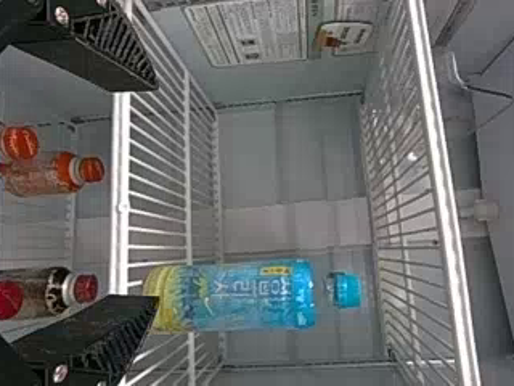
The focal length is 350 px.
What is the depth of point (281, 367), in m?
0.572
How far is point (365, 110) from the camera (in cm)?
63.4
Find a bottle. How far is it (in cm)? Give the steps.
Location: (34, 293)
Endpoints: (42, 269), (45, 316)
Span in pixels = sqrt((45 - 42)^2 + (316 - 269)^2) = 47 px
Physical span ≈ 6.2 cm
Distance = focal length * physical span / span in pixels = 350 * 6.2 / 47 = 46.2 cm
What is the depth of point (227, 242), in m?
0.636
